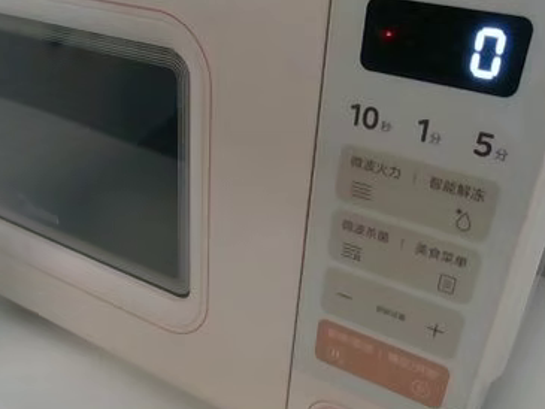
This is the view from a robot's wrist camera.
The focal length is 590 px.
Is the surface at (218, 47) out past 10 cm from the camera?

Yes.

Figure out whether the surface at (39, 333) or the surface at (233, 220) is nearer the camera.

The surface at (233, 220).

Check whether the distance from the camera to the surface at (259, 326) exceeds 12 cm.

Yes.

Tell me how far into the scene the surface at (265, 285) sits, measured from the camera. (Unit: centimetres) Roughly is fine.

26 cm.

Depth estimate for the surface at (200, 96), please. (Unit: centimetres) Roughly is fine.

25 cm.

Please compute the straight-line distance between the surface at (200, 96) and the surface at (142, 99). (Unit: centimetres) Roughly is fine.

4 cm.

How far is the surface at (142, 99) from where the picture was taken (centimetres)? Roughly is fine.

27 cm.

